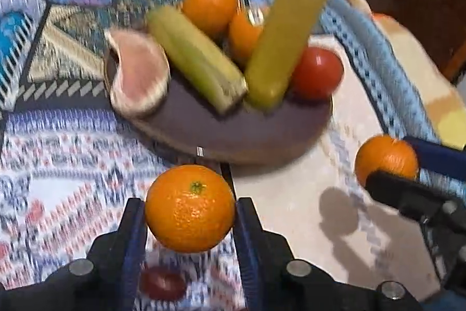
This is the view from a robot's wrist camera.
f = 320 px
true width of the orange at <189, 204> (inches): 1.2
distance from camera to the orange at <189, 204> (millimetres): 104
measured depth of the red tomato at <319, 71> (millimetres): 237
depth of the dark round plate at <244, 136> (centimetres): 23.2
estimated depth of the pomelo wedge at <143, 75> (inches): 8.8
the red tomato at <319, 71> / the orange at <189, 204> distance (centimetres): 18.1
